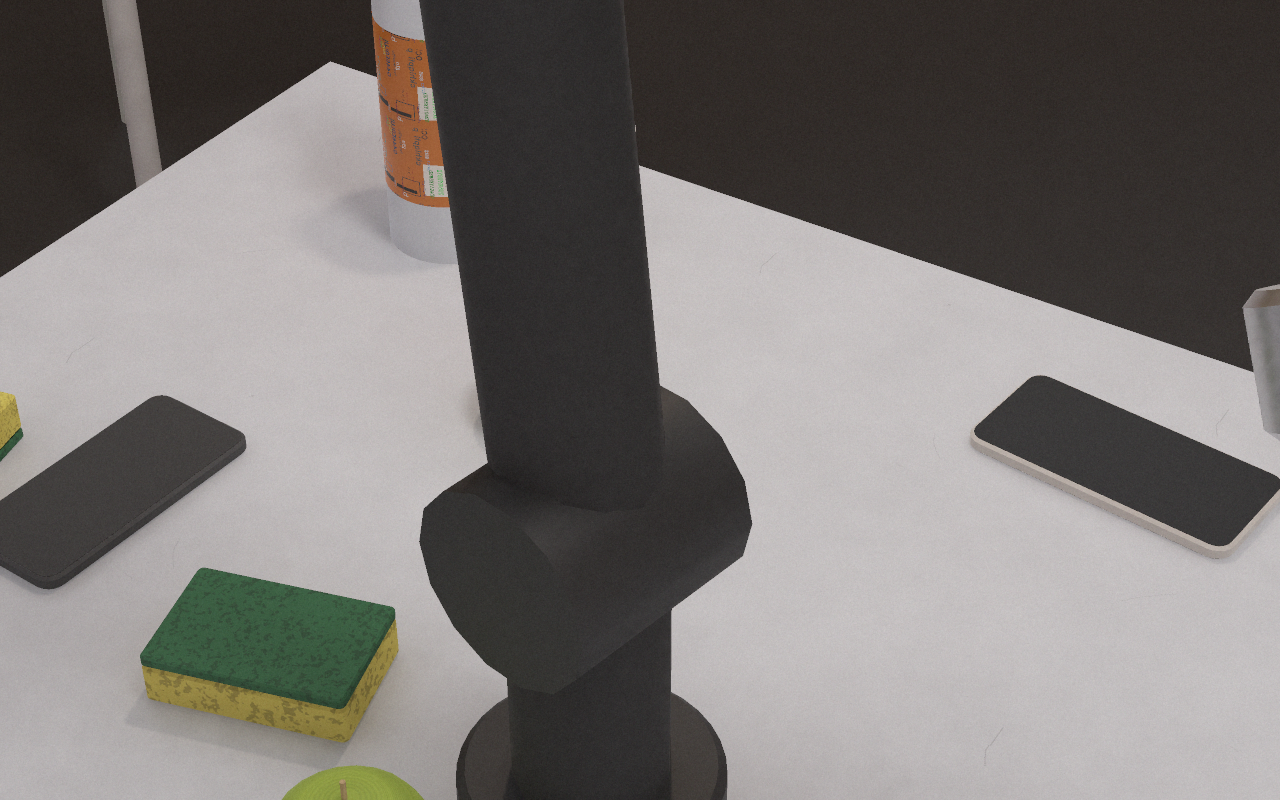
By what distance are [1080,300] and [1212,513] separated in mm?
1261

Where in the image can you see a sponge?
[271, 654]

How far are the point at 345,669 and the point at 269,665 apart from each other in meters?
0.035

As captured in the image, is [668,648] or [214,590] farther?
[214,590]

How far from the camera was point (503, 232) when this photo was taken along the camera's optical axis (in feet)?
2.580

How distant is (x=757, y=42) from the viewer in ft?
9.305

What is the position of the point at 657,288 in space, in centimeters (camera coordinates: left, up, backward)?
(-1.0, 6.5, -132.4)

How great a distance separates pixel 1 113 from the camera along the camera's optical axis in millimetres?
2702

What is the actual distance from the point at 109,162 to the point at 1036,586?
5.710 feet

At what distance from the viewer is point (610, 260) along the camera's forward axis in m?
0.799

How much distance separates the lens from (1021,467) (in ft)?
3.889

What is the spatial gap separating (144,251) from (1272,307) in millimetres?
901

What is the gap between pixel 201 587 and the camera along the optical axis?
1.076 m

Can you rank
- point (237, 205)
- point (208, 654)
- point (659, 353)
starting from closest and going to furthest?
point (208, 654), point (659, 353), point (237, 205)

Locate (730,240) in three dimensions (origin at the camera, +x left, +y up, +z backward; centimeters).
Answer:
(-5.5, 9.7, -136.4)

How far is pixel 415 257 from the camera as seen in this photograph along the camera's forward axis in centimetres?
134.8

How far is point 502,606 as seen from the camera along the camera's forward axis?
2.856 ft

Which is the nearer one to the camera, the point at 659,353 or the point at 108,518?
the point at 108,518
